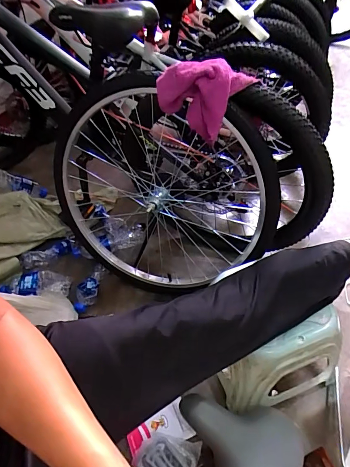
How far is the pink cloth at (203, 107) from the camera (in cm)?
68.1
